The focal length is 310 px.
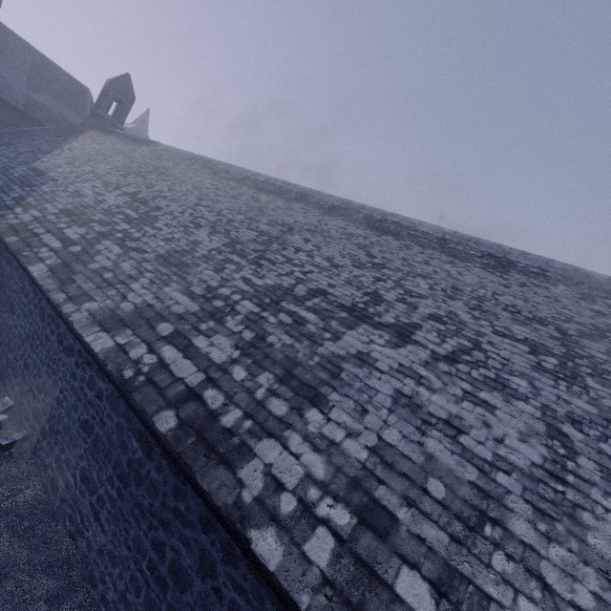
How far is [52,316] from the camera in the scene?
6438 mm

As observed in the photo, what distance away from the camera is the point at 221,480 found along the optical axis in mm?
3562

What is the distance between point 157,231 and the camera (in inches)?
350

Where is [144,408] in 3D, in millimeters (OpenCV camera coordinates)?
(-2250, 1436, 4273)

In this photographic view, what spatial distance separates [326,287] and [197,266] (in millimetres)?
3196

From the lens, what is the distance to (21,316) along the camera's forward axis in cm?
713

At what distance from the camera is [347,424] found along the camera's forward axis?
4160 millimetres

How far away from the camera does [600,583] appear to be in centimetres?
292

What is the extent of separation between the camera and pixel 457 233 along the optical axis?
9.12 meters

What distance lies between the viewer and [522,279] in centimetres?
750

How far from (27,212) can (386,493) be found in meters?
12.5

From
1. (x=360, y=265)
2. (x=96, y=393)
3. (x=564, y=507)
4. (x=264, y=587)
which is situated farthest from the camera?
(x=360, y=265)

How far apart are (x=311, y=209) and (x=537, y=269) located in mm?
7084

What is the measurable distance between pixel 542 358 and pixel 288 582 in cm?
516

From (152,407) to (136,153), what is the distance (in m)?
16.8

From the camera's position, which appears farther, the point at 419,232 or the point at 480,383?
the point at 419,232

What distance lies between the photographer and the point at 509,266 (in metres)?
7.99

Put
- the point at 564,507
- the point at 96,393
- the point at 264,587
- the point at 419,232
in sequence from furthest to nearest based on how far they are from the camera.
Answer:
the point at 419,232 > the point at 96,393 > the point at 564,507 > the point at 264,587

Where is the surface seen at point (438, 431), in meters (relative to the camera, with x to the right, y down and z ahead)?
(1.78, 1.70, 4.09)

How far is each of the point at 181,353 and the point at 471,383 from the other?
4680 millimetres

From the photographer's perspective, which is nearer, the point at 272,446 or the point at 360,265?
the point at 272,446

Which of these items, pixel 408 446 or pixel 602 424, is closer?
pixel 408 446

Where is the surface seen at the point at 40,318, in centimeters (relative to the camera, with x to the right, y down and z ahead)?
(-578, 28, 666)
